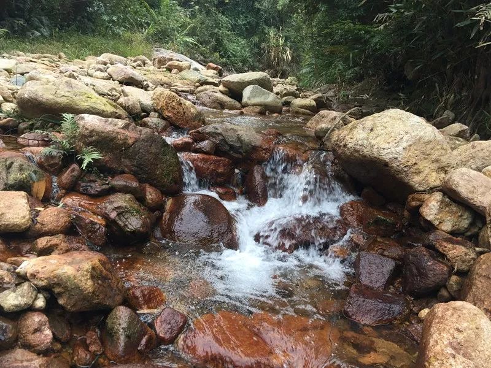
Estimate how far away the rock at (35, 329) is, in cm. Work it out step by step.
Edge pixels: (37, 311), (37, 352)
True span ≈ 26.7 cm
Span in pixels = 352 − 311 = 41 px
Focal length ≈ 360 px
Distance = focal length × true span / span in pixels = 360 × 26.7 / 41 = 234.4 cm
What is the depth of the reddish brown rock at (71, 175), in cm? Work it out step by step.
Edge pixels: (59, 187), (80, 168)
True span ≈ 32.6 cm
Span in pixels = √((80 − 59)² + (187 − 168)²) = 28 px
Distance = focal length × true span / span in pixels = 360 × 32.6 / 28 = 419.1 cm
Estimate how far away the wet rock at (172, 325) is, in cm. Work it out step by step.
Edge pixels: (182, 313), (159, 340)
True span ≈ 28.0 cm
Span in pixels = √((182 − 159)² + (340 − 313)²) = 35 px
Distance = focal length × true span / span in pixels = 360 × 28.0 / 35 = 288.0 cm
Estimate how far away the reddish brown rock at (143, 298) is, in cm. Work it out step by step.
Edge pixels: (126, 298), (165, 298)
True span ≈ 33.0 cm
Span in pixels = 165 − 126 = 39 px
Distance = focal length × true span / span in pixels = 360 × 33.0 / 39 = 304.6 cm
